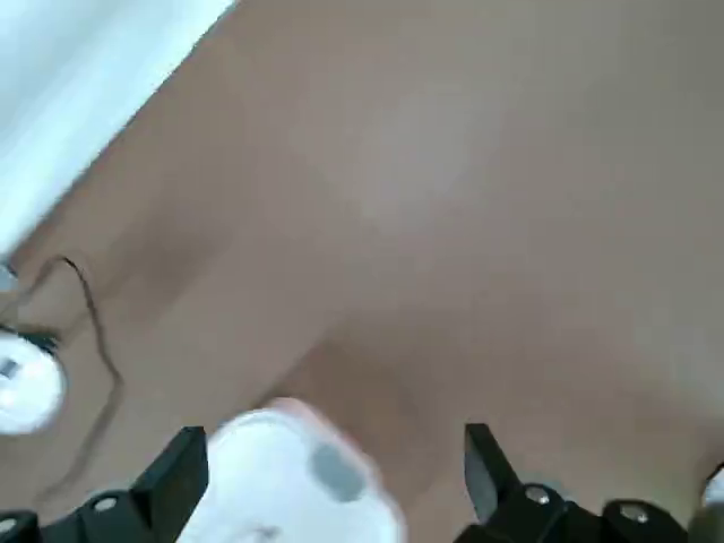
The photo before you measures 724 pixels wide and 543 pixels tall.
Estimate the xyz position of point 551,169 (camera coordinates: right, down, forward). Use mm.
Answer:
(223, -124, 517)

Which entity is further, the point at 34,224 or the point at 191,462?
the point at 34,224

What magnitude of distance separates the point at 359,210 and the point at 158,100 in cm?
28.5

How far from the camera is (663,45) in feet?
1.641

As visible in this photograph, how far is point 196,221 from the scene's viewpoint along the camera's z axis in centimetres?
54.9

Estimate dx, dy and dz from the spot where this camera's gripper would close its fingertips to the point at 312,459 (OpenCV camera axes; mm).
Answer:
(-47, 150, 323)

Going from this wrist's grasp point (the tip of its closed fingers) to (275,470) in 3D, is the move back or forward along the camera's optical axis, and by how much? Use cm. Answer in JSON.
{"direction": "forward", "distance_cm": 32.3}

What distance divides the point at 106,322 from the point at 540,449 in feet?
1.878

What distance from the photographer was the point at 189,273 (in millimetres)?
552

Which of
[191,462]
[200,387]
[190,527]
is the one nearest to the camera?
[191,462]

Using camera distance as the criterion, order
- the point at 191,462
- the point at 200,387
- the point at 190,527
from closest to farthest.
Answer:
the point at 191,462 → the point at 190,527 → the point at 200,387

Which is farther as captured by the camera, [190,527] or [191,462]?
[190,527]

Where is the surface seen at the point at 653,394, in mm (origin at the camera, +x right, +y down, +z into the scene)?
(358, 149, 537)

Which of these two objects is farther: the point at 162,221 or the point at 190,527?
the point at 162,221

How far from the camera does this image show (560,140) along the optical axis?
0.514m

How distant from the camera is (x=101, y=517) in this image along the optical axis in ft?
0.303

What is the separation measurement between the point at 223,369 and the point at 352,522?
0.231m

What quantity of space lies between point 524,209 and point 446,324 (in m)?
0.166

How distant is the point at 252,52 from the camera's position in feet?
1.747

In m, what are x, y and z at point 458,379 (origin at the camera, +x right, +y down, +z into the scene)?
(0.116, 0.129, 0.533)

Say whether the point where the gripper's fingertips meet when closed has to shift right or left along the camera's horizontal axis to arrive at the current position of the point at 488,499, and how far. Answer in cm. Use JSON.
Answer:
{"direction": "right", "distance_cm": 4.0}

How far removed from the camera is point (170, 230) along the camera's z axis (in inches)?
21.76

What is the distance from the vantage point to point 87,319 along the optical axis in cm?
56.7

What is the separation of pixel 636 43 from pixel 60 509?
0.923 meters

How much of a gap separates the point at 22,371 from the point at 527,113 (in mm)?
733

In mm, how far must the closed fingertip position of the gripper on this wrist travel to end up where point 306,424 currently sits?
355

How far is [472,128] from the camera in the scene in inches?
20.47
